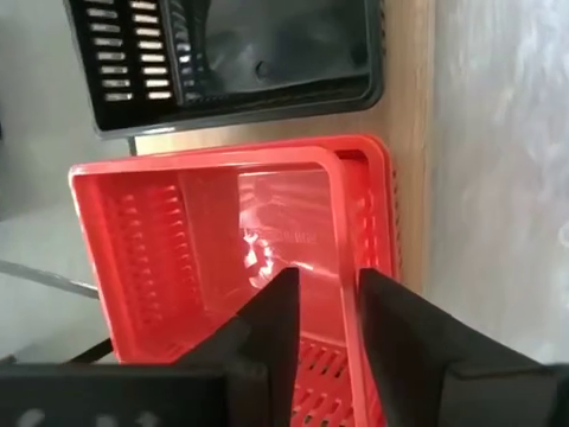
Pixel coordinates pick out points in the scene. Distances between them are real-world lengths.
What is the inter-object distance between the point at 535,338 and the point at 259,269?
0.165 m

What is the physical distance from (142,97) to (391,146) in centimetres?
14.8

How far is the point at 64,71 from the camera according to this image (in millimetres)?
1703

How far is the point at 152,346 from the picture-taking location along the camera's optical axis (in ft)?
0.785

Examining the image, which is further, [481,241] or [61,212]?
[61,212]

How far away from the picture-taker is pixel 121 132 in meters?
0.199

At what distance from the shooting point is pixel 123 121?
0.718 feet

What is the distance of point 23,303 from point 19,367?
116.33 inches

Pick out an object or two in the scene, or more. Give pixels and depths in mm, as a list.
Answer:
- red basket (209, 261): 263 mm

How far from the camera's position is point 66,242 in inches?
80.25

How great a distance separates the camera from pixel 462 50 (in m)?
0.193

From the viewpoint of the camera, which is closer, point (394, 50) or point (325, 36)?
point (394, 50)

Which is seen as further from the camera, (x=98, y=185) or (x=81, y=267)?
(x=81, y=267)

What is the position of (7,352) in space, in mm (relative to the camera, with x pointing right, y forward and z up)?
(-1979, 2762, -997)

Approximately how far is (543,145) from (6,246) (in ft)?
9.380

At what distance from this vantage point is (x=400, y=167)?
0.178 metres

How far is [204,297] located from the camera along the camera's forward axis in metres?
0.272

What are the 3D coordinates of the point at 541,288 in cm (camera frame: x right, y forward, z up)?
(13.9, 20.1, -4.1)
